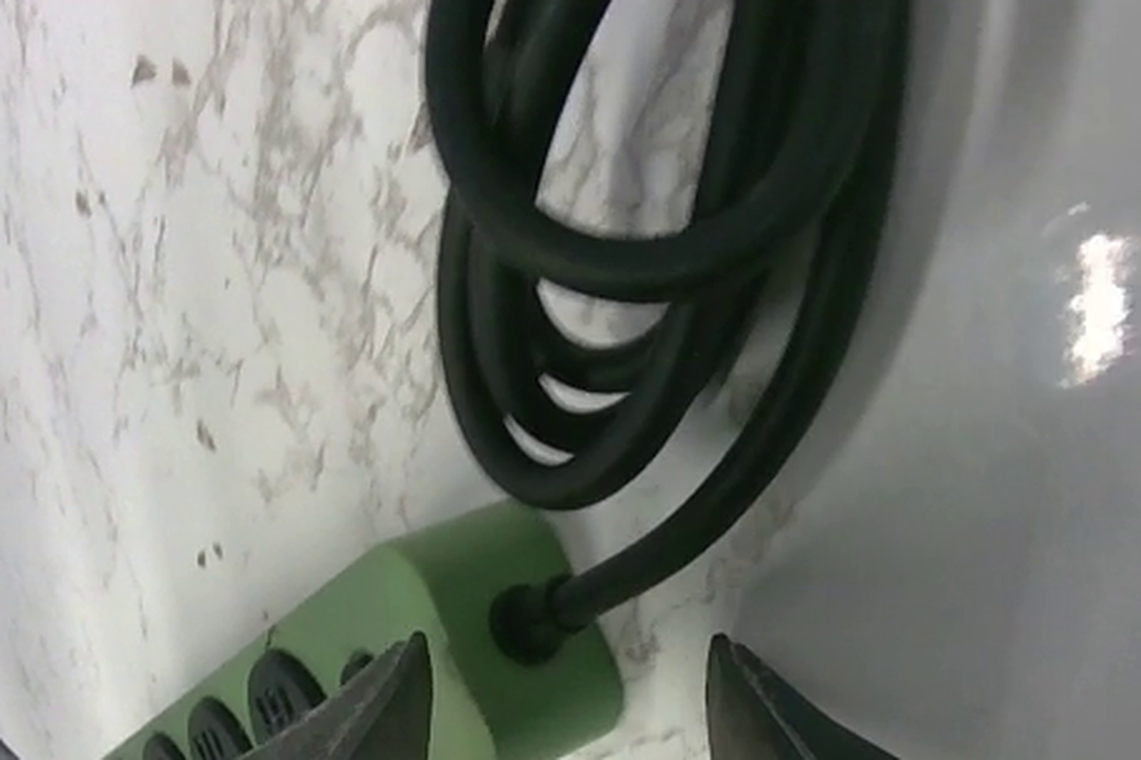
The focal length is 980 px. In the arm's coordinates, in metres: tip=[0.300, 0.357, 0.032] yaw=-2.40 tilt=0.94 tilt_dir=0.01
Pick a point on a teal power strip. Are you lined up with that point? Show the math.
Teal power strip: at (504, 718)
Where the gripper would land if it went straight down: (653, 628)
Gap right in the image ~ -0.008 m
Gap up in the image ~ -0.010 m
Image right, in the arm's axes = (cos(yaw), sin(yaw)) = (cos(-2.40), sin(-2.40)) = (-0.737, -0.675)
Image up, in the arm's axes = (-sin(yaw), cos(yaw)) = (0.675, -0.737)
Move = gap right * image right + gap up * image up = -0.008 * (-0.737, -0.675) + (-0.010) * (0.675, -0.737) = (-0.001, 0.013) m
Goal = tip + move = (0.300, 0.357) + (-0.001, 0.013) = (0.299, 0.370) m
Length of the move = sqrt((-0.001)**2 + 0.013**2) = 0.013 m
Lined up (within 0.02 m)? 0.013 < 0.02, so yes
